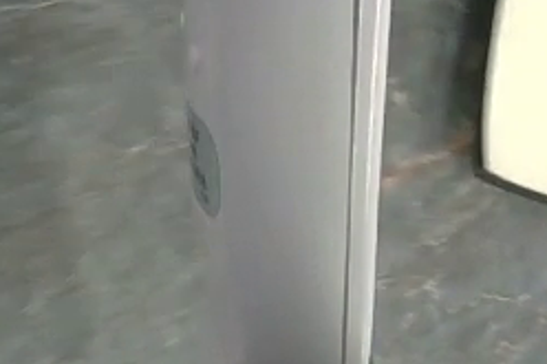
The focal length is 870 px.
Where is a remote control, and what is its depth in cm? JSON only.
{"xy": [276, 100], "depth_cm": 9.3}
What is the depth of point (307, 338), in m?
0.11
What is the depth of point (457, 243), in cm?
32.0
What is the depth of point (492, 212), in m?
0.33
